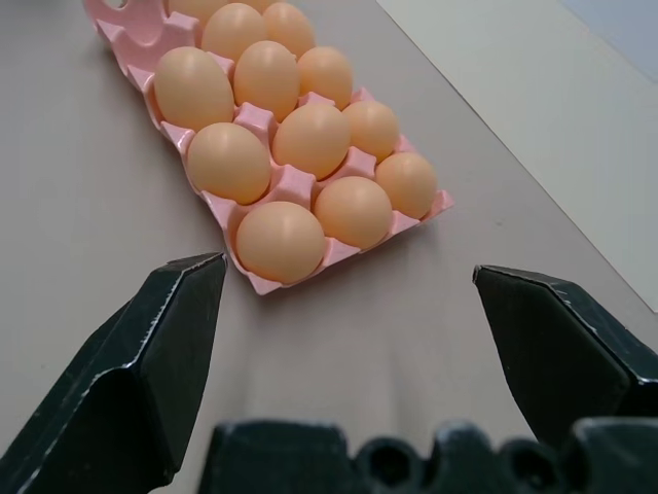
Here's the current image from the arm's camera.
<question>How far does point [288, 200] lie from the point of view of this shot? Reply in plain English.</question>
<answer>8 in, roughly.</answer>
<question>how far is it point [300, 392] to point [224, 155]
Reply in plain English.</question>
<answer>Somewhere around 5 in.</answer>
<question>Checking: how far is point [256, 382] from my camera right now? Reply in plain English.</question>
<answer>Depth: 7 in.</answer>
